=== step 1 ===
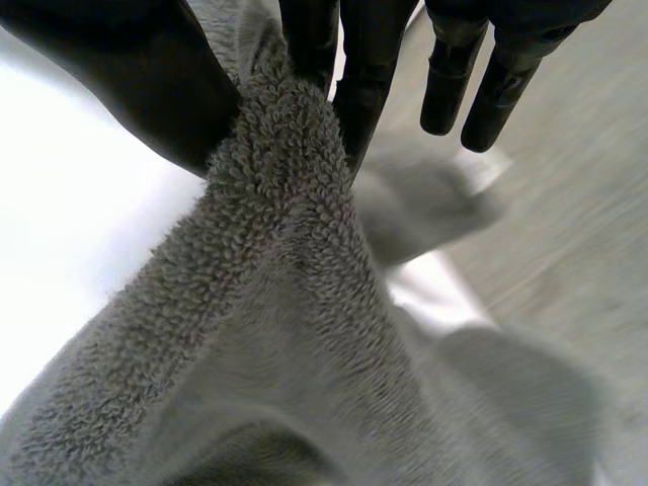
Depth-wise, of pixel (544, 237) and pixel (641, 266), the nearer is pixel (641, 266).
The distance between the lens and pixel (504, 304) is 619mm.
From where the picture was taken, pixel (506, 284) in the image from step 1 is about 622mm away.
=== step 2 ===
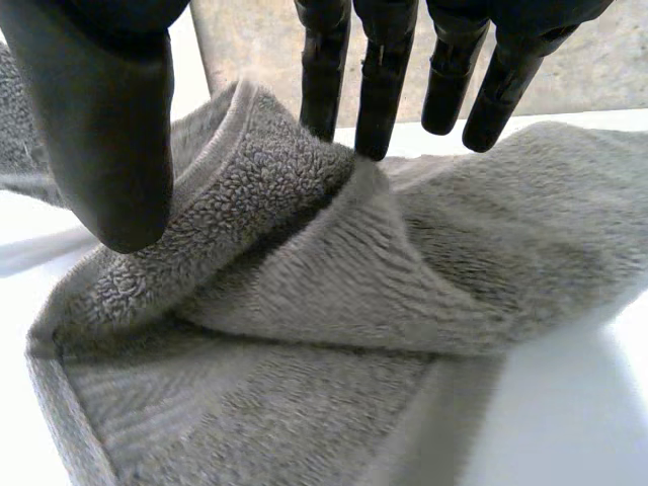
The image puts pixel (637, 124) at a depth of 453mm.
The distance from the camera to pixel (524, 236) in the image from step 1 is 613mm.
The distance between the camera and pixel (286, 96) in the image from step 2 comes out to 807mm.
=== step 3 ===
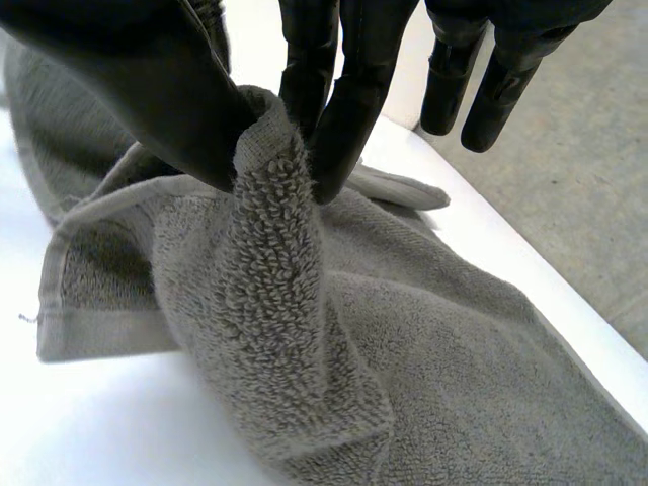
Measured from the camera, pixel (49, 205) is 218mm away.
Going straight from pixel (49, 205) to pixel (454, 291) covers 281mm.
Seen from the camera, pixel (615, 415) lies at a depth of 263mm.
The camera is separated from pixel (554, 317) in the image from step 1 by 564mm.
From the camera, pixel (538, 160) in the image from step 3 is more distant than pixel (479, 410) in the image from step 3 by 469mm.
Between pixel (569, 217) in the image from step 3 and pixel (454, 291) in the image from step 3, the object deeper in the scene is pixel (569, 217) in the image from step 3.
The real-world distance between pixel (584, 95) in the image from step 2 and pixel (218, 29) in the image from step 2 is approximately 689mm.
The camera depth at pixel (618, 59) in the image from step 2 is 514mm.
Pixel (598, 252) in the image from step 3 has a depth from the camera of 589mm.
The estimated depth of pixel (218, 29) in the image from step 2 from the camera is 830mm.
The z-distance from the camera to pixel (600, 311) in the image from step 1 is 523mm.
